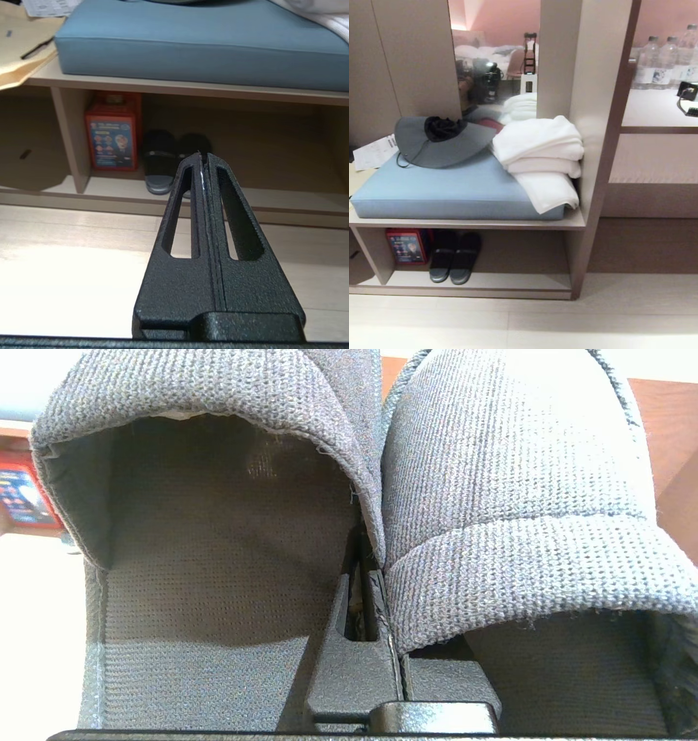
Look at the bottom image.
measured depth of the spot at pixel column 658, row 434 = 105.8 centimeters
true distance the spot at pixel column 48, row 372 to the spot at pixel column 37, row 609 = 56.9 centimeters
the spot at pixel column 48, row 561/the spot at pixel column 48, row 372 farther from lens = the spot at pixel column 48, row 561
